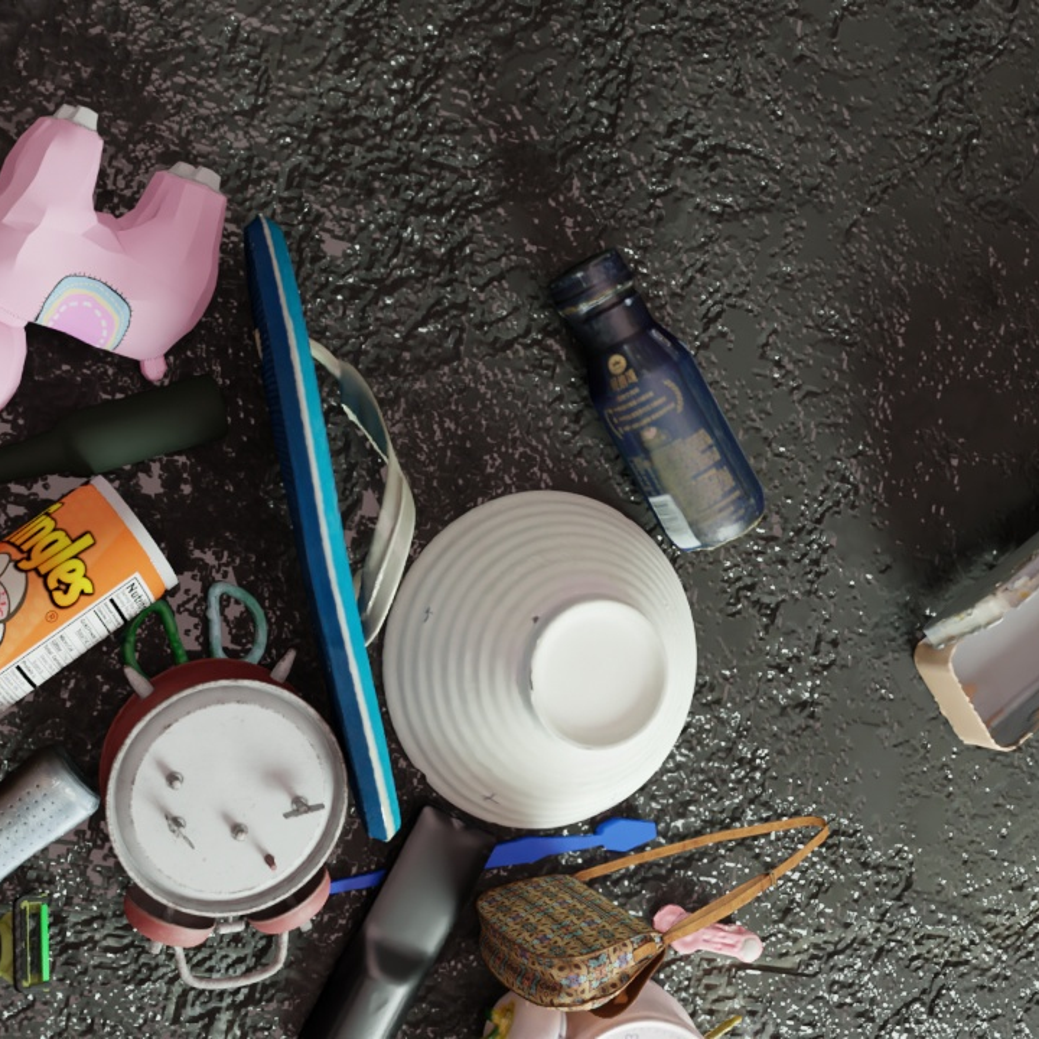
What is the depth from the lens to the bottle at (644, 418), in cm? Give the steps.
Opposite edges: (581, 263), (728, 543)
Physical span across the line of sight ≈ 16.2 cm
Span in the image = √((728 - 581)² + (543 - 263)²) = 316 px
Focal length ≈ 1320 px
Distance from the camera = focal length · physical span / span in the image = 1320 · 16.2 / 316 = 67.7 cm
